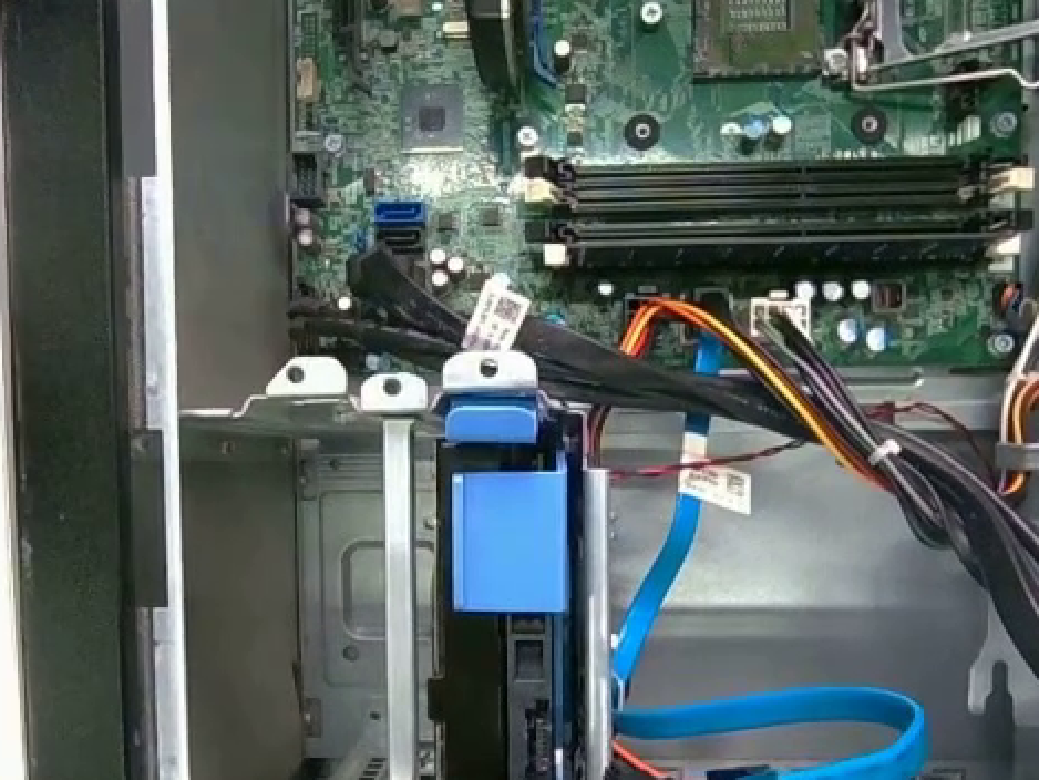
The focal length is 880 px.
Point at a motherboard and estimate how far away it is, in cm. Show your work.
Position in the image: (610, 136)
Endpoints: (293, 163), (1017, 163)
Apparent size = 1017 - 293 = 724 px
True size ≈ 23.8 cm
Depth = focal length · true size / apparent size = 880 · 23.8 / 724 = 28.9 cm
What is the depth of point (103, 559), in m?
0.152
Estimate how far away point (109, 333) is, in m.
0.150
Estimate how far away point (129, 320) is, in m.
0.154
